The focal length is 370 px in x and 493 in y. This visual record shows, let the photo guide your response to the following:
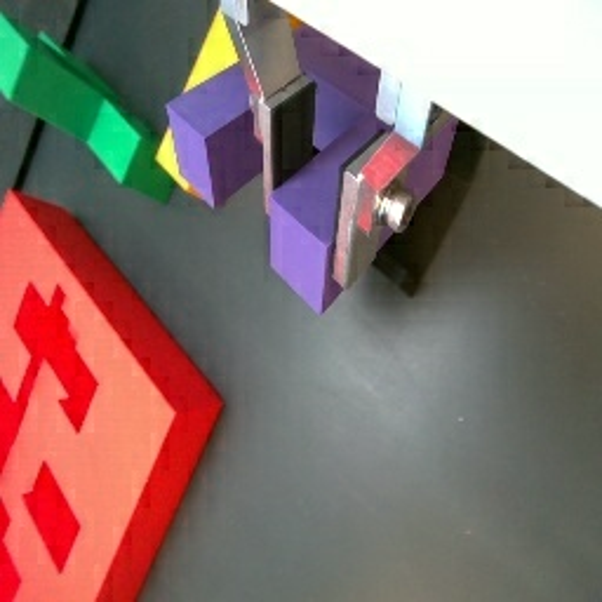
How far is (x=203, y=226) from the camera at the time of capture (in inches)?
11.43

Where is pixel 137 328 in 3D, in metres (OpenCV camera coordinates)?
(-0.115, 0.014, 0.271)

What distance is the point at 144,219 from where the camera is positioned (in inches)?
12.51

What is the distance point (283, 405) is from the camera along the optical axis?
25.2 centimetres

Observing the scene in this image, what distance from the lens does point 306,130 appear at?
15.5 cm

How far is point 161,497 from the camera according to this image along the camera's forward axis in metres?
0.25

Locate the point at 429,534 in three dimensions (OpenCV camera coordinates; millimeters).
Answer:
(77, 99, 208)

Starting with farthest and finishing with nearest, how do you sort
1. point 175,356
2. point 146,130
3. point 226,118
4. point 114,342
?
point 146,130
point 175,356
point 114,342
point 226,118

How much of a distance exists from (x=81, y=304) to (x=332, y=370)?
0.601 ft

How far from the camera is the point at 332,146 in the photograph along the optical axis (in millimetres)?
172

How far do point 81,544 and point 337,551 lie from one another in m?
0.17

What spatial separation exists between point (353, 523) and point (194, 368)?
0.460ft

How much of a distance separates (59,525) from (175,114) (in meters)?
0.25

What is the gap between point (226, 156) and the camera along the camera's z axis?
18.8 centimetres

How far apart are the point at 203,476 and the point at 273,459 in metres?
0.06

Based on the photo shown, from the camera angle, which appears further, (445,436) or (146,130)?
(146,130)

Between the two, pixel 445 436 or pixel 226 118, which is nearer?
pixel 226 118

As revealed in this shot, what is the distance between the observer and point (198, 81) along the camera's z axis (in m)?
0.25

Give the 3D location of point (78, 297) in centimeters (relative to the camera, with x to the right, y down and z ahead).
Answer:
(-15.6, -0.3, 26.5)

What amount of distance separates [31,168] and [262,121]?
375mm

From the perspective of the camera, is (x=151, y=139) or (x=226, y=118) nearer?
(x=226, y=118)

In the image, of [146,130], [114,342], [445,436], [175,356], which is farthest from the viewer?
[146,130]

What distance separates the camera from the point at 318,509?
23.7 cm
